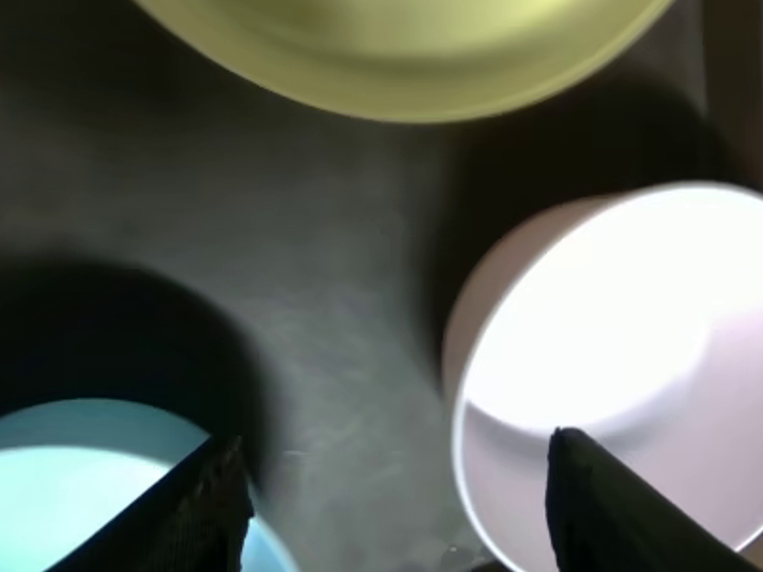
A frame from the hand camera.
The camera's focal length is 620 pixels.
Question: What three-part shift, in the hand's frame, reaches the yellow plate near (408, 12)? No need to be exact. Answer in a sentence.
Answer: I can touch the yellow plate near (408, 12) with my fingertips by moving 7 mm to the right, 56 mm up and 110 mm forward.

Question: What is the Euclidean distance from the gripper fingertips to the white bowl near (648, 322)? No need to be exact. Reply in plain English.
Answer: Straight-line range from the fingertips to the white bowl near (648, 322): 138 mm.

